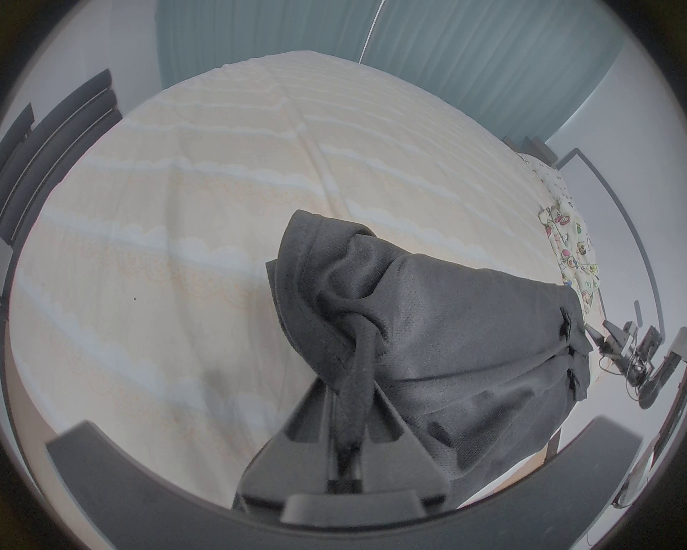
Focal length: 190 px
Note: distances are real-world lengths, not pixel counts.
- What's the distance between point 434,129 and point 204,152?
- 421 millimeters
- distance camera point 185,210
- 103 millimeters
- Is point 301,154 more than 71 millimeters from where the picture was taken?
- yes
- I need the actual distance from point 333,154 to point 257,191, not the on-screen one.
- 89 millimeters
- distance camera point 276,249
- 111 millimeters
- In this picture, how far from the camera is point 434,129?
- 310 millimeters
- If I'm looking through this camera, how far away is point 257,191?
- 125 millimeters
- Distance of point 276,249 relative to point 301,154?
- 106 millimeters
